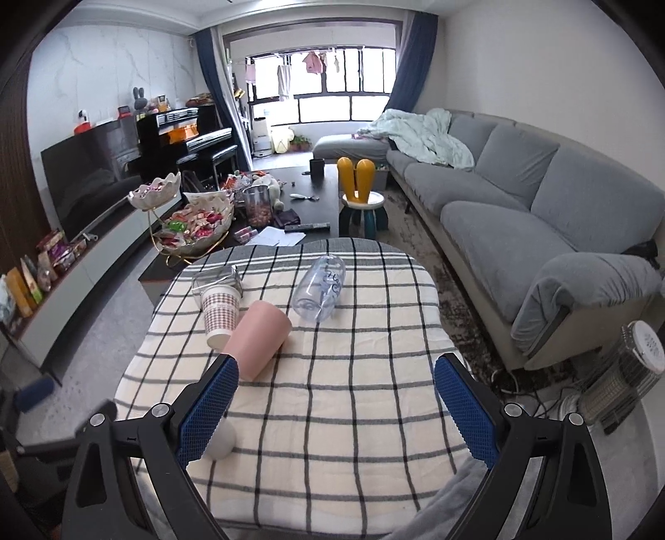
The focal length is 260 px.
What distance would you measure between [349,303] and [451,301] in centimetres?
85.5

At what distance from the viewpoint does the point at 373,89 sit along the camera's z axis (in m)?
3.615

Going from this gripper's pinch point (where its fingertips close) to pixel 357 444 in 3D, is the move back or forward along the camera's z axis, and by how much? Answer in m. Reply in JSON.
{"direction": "forward", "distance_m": 0.142}

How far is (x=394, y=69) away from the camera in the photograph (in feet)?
10.797

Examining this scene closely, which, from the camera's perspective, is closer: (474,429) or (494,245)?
(474,429)

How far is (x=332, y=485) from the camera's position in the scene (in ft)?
0.754

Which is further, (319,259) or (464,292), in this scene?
(464,292)

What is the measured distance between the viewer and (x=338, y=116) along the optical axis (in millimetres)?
4027

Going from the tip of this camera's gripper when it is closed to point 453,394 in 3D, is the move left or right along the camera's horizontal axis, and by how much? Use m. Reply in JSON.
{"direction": "right", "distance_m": 0.045}

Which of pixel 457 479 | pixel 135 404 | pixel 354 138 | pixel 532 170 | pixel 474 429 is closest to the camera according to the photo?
pixel 474 429

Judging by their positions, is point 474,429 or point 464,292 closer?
point 474,429

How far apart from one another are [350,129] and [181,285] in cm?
468.8

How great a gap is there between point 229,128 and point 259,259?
3.063 meters

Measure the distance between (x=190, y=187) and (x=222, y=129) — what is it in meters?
0.980

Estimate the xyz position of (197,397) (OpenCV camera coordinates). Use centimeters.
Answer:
(-4.9, 3.9, 7.5)

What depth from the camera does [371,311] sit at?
0.444 meters

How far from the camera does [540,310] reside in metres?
0.476

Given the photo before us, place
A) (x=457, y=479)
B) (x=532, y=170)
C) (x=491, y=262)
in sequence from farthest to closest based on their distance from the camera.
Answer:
1. (x=532, y=170)
2. (x=491, y=262)
3. (x=457, y=479)

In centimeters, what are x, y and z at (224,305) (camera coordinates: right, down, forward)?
(-17.9, 3.2, 38.4)

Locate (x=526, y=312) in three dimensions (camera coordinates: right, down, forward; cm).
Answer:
(48.7, 6.9, 52.1)

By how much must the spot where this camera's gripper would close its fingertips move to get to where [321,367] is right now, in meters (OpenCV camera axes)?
(-0.023, 0.083, 0.232)

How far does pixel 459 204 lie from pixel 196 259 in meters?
1.094

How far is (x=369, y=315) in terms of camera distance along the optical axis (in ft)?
1.433

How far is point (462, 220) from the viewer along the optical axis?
37.44 inches

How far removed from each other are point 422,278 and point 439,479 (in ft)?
1.246

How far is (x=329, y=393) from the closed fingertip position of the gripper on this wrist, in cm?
22.9

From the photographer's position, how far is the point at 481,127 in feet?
5.251
